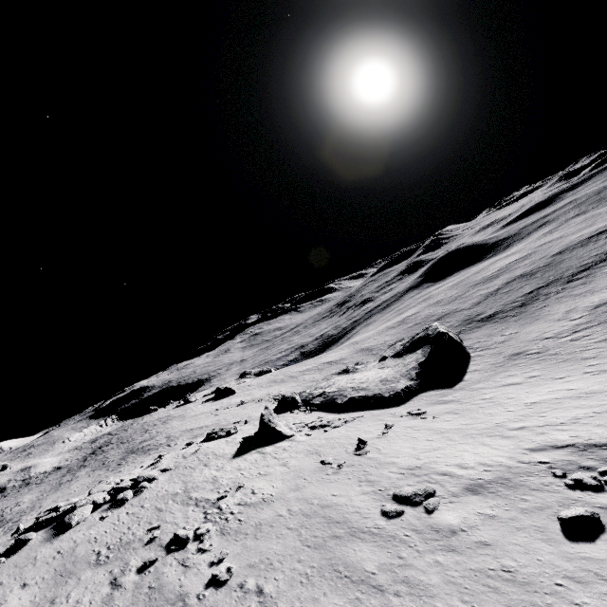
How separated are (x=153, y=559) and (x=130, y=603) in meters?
2.04

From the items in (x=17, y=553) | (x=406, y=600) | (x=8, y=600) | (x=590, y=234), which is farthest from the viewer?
(x=590, y=234)

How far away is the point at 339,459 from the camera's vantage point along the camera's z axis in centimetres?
2098

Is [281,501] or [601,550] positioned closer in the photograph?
[601,550]

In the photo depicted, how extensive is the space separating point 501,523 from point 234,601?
1082 cm

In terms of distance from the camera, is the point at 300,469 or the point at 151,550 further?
the point at 300,469

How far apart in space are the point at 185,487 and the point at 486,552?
1834cm

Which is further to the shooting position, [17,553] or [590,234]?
[590,234]

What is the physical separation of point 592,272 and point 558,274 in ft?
25.6

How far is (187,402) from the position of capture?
7838 centimetres

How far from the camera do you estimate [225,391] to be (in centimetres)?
7156

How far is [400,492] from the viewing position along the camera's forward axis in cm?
1527

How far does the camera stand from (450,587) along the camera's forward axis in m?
9.92

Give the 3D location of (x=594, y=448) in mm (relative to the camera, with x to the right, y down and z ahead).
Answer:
(14637, 7282, 15281)

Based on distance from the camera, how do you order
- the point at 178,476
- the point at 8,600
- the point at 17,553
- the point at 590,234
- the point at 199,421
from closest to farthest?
the point at 8,600
the point at 17,553
the point at 178,476
the point at 199,421
the point at 590,234

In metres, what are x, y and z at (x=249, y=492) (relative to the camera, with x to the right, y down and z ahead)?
(-3.35, 11.84, 18.98)

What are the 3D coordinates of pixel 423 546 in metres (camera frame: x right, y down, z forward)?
(4.69, 9.51, 11.86)

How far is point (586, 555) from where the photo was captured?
9930mm

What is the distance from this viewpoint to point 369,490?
16.4 meters

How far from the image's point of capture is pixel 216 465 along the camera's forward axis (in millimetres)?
23844

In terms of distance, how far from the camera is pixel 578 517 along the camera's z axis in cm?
1112

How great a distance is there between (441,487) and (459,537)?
343cm

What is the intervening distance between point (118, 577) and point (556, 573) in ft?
58.1
